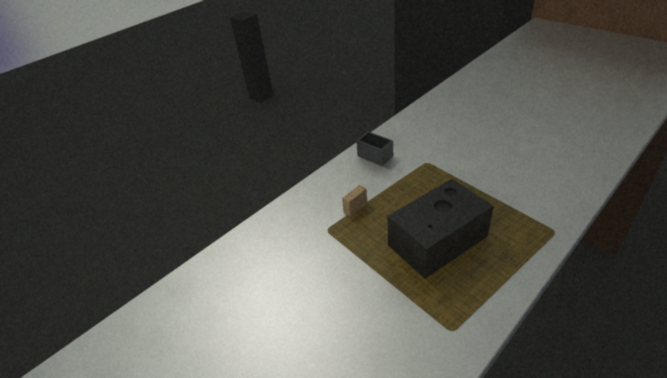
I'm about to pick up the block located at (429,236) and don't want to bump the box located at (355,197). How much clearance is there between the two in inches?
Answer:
4.1
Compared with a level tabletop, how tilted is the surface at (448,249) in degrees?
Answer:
90
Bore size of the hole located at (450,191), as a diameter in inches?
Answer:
0.9
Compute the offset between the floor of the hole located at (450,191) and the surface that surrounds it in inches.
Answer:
0.2
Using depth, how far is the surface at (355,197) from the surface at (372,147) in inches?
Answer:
6.7
